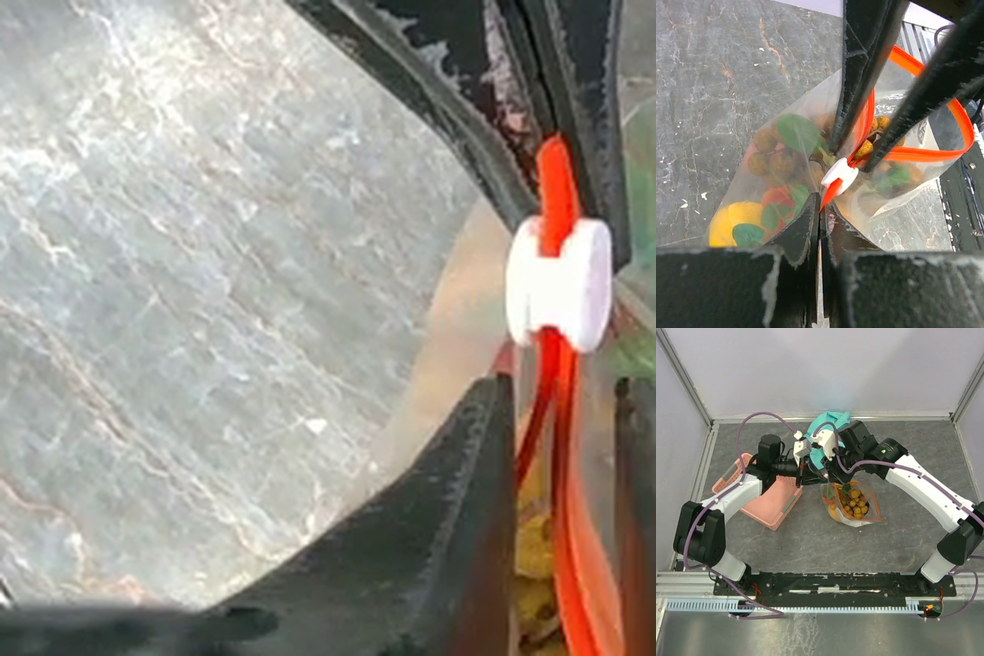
The segment joining the slider at (558, 282) and the surface at (366, 175) has a length of 242 mm.
Seen from the camera, of the slider at (558, 282) and the surface at (205, 345) the further one is the surface at (205, 345).
From the viewpoint of this photo, the surface at (391, 621) is 78 mm away.
